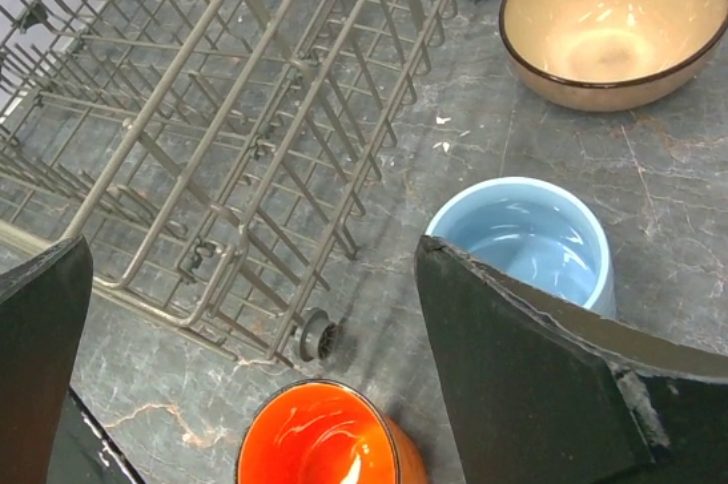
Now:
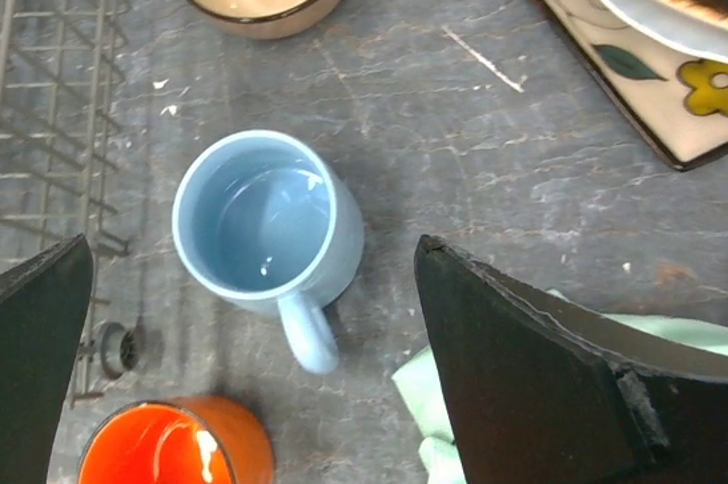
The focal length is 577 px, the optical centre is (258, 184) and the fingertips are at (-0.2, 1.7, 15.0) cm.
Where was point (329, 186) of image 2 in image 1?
[602, 269]
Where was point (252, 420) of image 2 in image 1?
[419, 463]
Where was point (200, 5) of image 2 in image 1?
[515, 55]
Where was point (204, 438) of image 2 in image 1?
[366, 452]
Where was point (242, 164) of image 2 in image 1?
[508, 212]
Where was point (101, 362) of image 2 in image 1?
[300, 339]
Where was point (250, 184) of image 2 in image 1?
[507, 237]
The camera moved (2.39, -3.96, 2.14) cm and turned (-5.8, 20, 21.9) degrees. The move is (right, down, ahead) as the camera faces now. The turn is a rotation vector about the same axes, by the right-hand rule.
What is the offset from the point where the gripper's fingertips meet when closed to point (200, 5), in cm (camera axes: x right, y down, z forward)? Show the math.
Match in image 1: (515, 55)
Lens distortion: small
Without the rotation = (515, 55) rotated by (5.8, -20, -21.9) degrees = (234, -43)
Disparity in y = -43 - 5 = -48 px
Pixels from centre = -43 - 184 = -227 px
Depth = (focal length · move down - pixels from centre · move ahead) / disparity = (577 · (-3.96) - (-227) · 2.14) / (-48) = (-2284.92 - (-485.78)) / (-48) = -1799.14 / (-48) = 37.5 cm
Right of the camera = (x - centre x) · depth / focal length = (200 - 258) · 37.5 / 577 = -3.8 cm
Down from the camera = (y - centre y) · depth / focal length = (5 - 184) · 37.5 / 577 = -11.6 cm
From the fingertips = (right, down, depth) - fingertips = (-3.8, -11.6, 37.5) - (-0.2, 1.7, 15.0) = (-3.6, -13.3, 22.5) cm
If I closed now, would that point be between the fingertips? no
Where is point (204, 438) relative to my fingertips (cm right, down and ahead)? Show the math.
Match in image 1: (366, 452)
Lens distortion: small
Without the rotation = (366, 452) rotated by (5.8, -20, -21.9) degrees = (243, 360)
Disparity in y = 360 - 438 = -78 px
Pixels from centre = 360 - 184 = 176 px
Depth = (focal length · move down - pixels from centre · move ahead) / disparity = (577 · (-3.96) - 176 · 2.14) / (-78) = (-2284.92 - 376.64) / (-78) = -2661.56 / (-78) = 34.1 cm
Right of the camera = (x - centre x) · depth / focal length = (204 - 258) · 34.1 / 577 = -3.2 cm
Down from the camera = (y - centre y) · depth / focal length = (438 - 184) · 34.1 / 577 = 15.0 cm
From the fingertips = (right, down, depth) - fingertips = (-3.2, 15.0, 34.1) - (-0.2, 1.7, 15.0) = (-3.0, 13.3, 19.1) cm
If I closed now, would that point be between the fingertips? no
